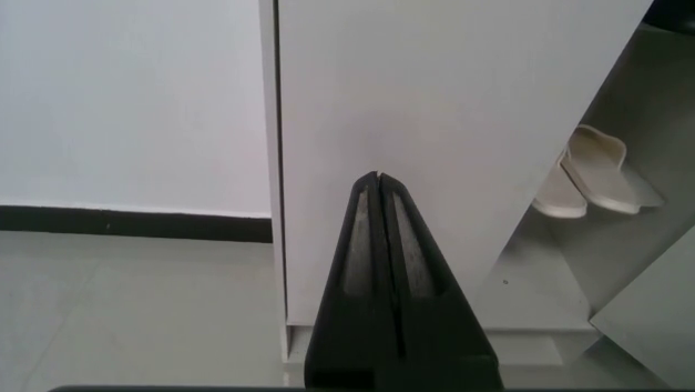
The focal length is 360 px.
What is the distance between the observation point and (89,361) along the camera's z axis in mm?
557

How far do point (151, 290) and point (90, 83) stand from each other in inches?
13.96

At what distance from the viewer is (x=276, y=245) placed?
347 millimetres

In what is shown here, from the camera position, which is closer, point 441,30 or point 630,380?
point 441,30

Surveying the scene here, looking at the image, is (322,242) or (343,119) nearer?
(343,119)

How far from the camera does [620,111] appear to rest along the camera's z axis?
52.6cm

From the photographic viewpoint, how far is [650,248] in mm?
458

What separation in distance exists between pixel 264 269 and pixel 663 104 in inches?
26.13

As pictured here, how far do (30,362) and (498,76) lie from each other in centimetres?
74.4

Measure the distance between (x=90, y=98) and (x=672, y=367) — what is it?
2.899ft

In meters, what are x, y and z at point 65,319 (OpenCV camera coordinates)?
(-0.472, 0.206, 0.599)

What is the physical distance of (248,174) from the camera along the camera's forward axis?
2.078ft

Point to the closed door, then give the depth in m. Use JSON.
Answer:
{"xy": [440, 87], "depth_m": 0.248}

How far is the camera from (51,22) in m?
0.469

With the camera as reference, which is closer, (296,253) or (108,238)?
(296,253)

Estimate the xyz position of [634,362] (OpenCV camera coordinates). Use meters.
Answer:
(0.521, 0.302, 0.644)

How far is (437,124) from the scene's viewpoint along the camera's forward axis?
0.268 m

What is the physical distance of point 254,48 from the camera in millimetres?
489
